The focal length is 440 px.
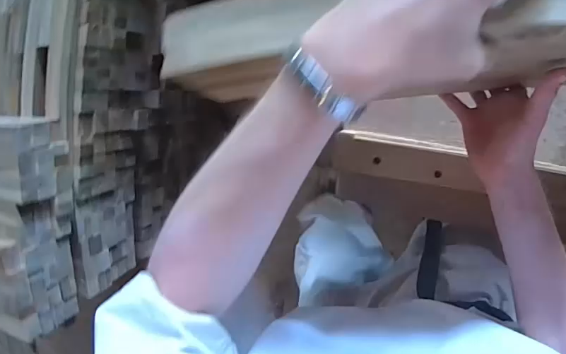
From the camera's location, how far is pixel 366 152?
1.704ft

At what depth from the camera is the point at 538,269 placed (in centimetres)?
34.8

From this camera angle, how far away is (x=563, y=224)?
478 millimetres

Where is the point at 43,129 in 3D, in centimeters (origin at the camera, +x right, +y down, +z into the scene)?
(-48.1, -9.2, 75.9)

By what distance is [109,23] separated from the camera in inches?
35.17

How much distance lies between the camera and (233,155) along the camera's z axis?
0.245 metres

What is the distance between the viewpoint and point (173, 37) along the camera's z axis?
0.299 m

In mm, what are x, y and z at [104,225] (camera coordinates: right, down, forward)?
(-444, 110, 994)

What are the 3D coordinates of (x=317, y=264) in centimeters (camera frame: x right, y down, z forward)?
(5.7, 15.1, 74.4)

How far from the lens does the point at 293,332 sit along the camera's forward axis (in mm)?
390

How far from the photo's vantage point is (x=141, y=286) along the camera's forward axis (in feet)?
0.915

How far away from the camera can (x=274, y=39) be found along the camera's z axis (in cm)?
27.2
